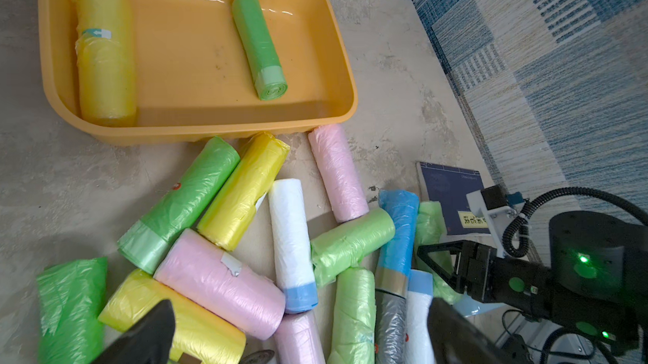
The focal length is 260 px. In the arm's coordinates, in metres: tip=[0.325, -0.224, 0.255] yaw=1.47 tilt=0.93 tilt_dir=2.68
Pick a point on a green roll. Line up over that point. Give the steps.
Green roll: pixel (259, 46)
Where the gripper would land: (219, 287)
Offset right in the picture ≈ 0.019 m
Offset up in the picture ≈ 0.285 m
Picture right, in the arm's axes = (cos(yaw), sin(yaw)) = (cos(1.47), sin(1.47)) = (0.101, 0.995)
Picture up, in the arm's axes = (-sin(yaw), cos(yaw)) = (-0.995, 0.101)
Move = offset right × picture right + offset up × picture up = 0.019 × (0.101, 0.995) + 0.285 × (-0.995, 0.101) = (-0.282, 0.048) m
Target = tip + move = (0.325, -0.224) + (-0.282, 0.048) = (0.043, -0.176) m
Distance to move = √((-0.282)² + 0.048²) = 0.286 m
Lined up already (within 0.02 m)? 0.286 ≥ 0.02, so no
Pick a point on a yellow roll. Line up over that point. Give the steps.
Yellow roll: pixel (104, 53)
Where the gripper would land: (219, 287)
Offset right in the picture ≈ -0.141 m
Offset up in the picture ≈ 0.208 m
Picture right, in the arm's axes = (cos(yaw), sin(yaw)) = (cos(1.47), sin(1.47)) = (0.101, 0.995)
Picture up, in the arm's axes = (-sin(yaw), cos(yaw)) = (-0.995, 0.101)
Move = offset right × picture right + offset up × picture up = -0.141 × (0.101, 0.995) + 0.208 × (-0.995, 0.101) = (-0.221, -0.119) m
Target = tip + move = (0.325, -0.224) + (-0.221, -0.119) = (0.104, -0.343) m
Distance to move = √((-0.221)² + (-0.119)²) = 0.251 m
Lined up already (within 0.02 m)? 0.251 ≥ 0.02, so no
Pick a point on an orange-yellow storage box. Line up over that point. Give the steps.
Orange-yellow storage box: pixel (193, 133)
Where the gripper would land: (219, 287)
Offset right in the picture ≈ -0.046 m
Offset up in the picture ≈ 0.135 m
Picture right, in the arm's axes = (cos(yaw), sin(yaw)) = (cos(1.47), sin(1.47)) = (0.101, 0.995)
Picture up, in the arm's axes = (-sin(yaw), cos(yaw)) = (-0.995, 0.101)
Move = offset right × picture right + offset up × picture up = -0.046 × (0.101, 0.995) + 0.135 × (-0.995, 0.101) = (-0.139, -0.032) m
Target = tip + move = (0.325, -0.224) + (-0.139, -0.032) = (0.186, -0.256) m
Distance to move = √((-0.139)² + (-0.032)²) = 0.143 m
Lined up already (within 0.02 m)? 0.143 ≥ 0.02, so no
